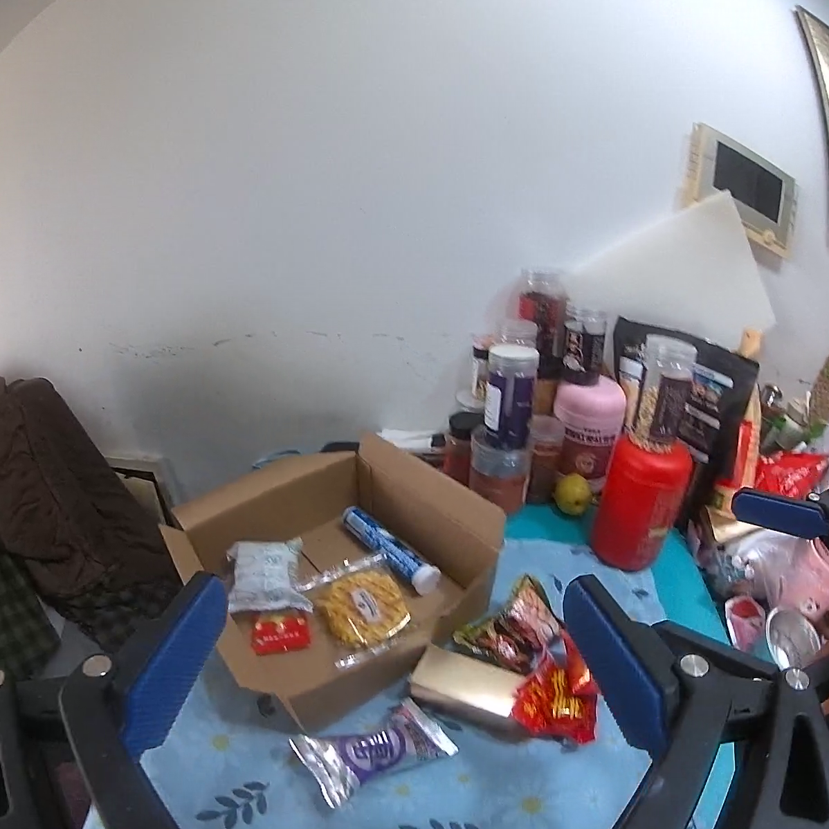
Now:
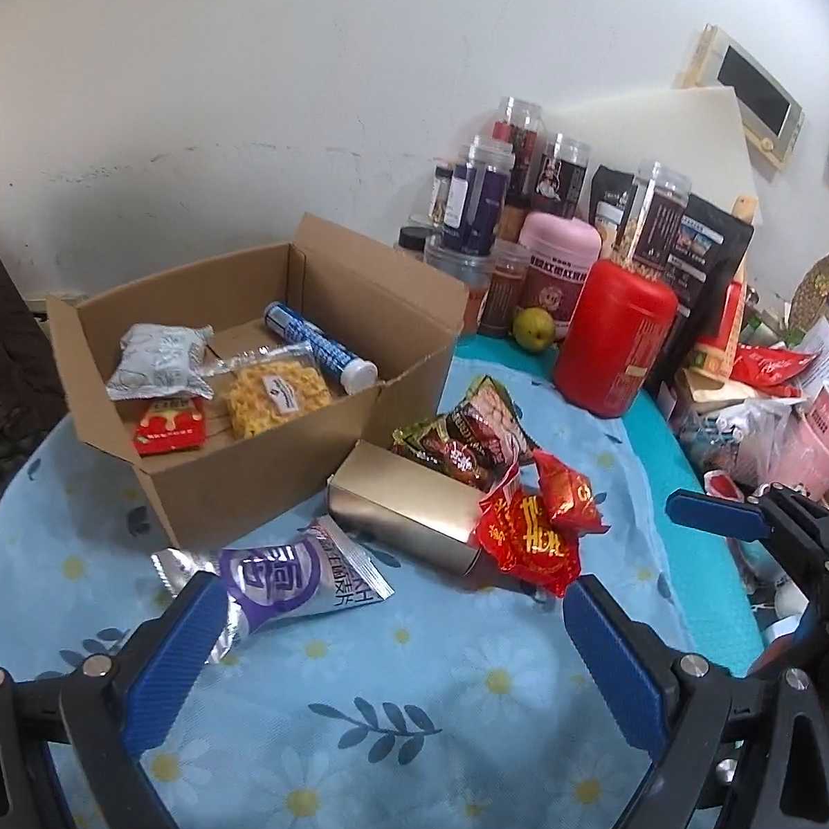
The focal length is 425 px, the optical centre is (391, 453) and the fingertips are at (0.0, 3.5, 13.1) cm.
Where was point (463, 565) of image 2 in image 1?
[509, 727]
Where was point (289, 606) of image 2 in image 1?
[385, 767]
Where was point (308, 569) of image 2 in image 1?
[397, 745]
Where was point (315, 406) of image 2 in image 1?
[394, 613]
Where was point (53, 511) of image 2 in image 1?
[197, 700]
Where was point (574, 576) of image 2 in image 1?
[591, 728]
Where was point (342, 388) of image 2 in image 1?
[413, 589]
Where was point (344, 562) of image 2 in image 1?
[422, 735]
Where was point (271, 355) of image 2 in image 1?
[354, 567]
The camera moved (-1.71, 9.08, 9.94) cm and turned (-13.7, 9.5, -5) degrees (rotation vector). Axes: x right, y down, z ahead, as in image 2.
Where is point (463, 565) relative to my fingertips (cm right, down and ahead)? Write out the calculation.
Match in image 1: (509, 727)
Lens distortion: too large to triangulate
Depth: about 25.2 cm
Right of the camera: about 4.4 cm
Down from the camera: about 6.9 cm
From the fingertips = (right, down, depth) - fingertips = (4.4, 6.9, 25.2) - (0.0, 3.5, 13.1) = (4.4, 3.4, 12.1) cm
Is that point where the fingertips would close? no
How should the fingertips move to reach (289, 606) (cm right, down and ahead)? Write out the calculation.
Match in image 1: (385, 767)
Lens distortion: too large to triangulate
Depth: about 19.7 cm
Right of the camera: about -5.1 cm
Down from the camera: about 7.6 cm
From the fingertips = (right, down, depth) - fingertips = (-5.1, 7.6, 19.7) - (0.0, 3.5, 13.1) = (-5.1, 4.1, 6.6) cm
Is that point where the fingertips would close? no
